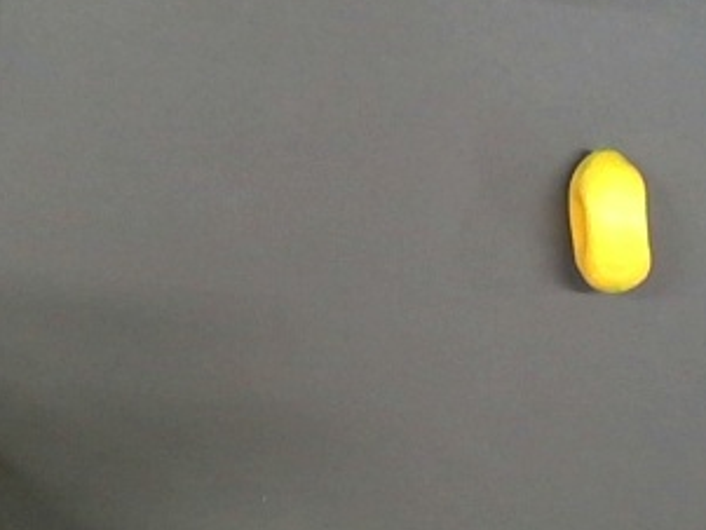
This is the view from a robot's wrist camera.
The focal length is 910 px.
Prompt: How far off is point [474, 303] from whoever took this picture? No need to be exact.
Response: The z-distance from the camera to point [474, 303] is 0.58 m.

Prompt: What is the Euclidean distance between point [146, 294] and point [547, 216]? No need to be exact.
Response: Between point [146, 294] and point [547, 216], the distance is 0.26 m.

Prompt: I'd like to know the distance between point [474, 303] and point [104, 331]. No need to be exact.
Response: A straight line from point [474, 303] to point [104, 331] would be 0.24 m long.

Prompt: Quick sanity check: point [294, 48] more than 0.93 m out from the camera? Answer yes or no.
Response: No

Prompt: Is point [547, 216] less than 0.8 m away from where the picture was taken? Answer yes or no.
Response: Yes

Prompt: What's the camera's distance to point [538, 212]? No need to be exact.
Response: The z-distance from the camera to point [538, 212] is 0.56 m.

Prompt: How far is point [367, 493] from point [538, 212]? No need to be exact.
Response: The segment joining point [367, 493] and point [538, 212] has a length of 0.22 m.

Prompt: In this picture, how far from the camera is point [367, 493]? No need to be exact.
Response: From the lens, point [367, 493] is about 0.61 m away.

